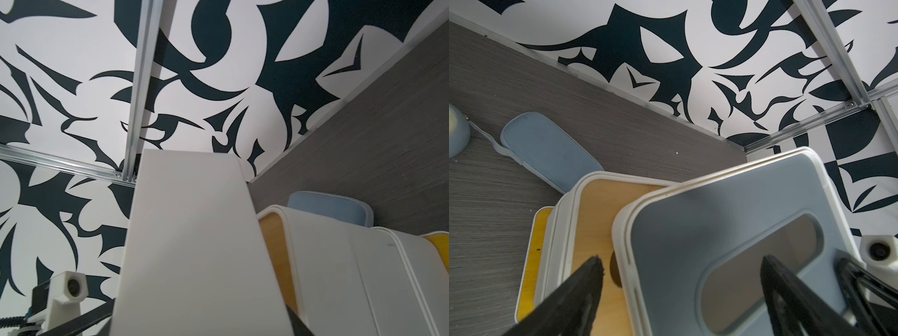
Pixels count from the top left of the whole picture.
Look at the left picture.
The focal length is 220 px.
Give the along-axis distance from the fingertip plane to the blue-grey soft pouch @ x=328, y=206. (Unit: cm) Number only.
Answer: 28.0
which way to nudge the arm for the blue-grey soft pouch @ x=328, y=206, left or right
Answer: right
